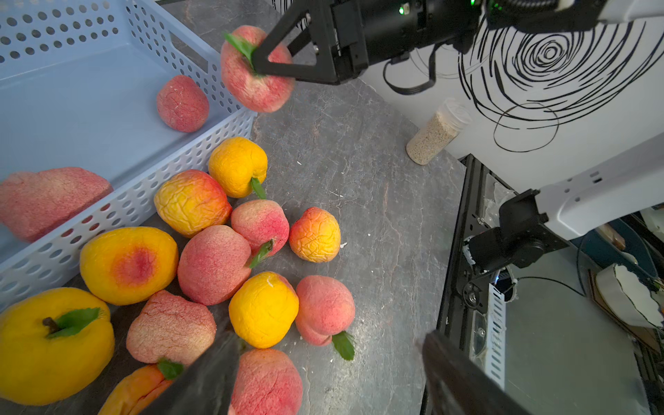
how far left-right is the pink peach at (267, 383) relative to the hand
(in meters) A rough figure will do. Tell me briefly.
About 0.05 meters left.
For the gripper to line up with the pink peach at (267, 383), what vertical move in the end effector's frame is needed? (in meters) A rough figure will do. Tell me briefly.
Just 0.12 meters down.
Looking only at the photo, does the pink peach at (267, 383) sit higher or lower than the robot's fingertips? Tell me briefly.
The pink peach at (267, 383) is lower in the photo.
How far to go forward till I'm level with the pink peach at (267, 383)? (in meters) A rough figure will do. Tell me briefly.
The pink peach at (267, 383) is 0.05 meters ahead.
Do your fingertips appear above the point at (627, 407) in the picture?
Yes.
